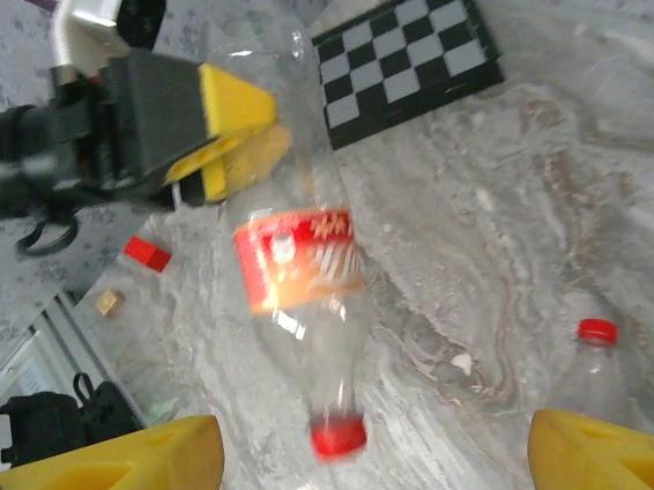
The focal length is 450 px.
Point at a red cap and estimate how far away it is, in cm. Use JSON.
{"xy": [596, 332], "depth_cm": 36.1}
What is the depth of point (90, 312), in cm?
66.6
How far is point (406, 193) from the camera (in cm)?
53.6
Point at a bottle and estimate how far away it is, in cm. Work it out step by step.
Position in the image: (289, 212)
Edges: (233, 244), (351, 217)
Size in pixels = sqrt((351 - 233)**2 + (244 - 217)**2) = 121 px
Actual size ~ 6.2 cm
Distance = focal length * actual size / size in pixels = 450 * 6.2 / 121 = 23.1 cm
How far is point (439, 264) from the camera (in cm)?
48.5
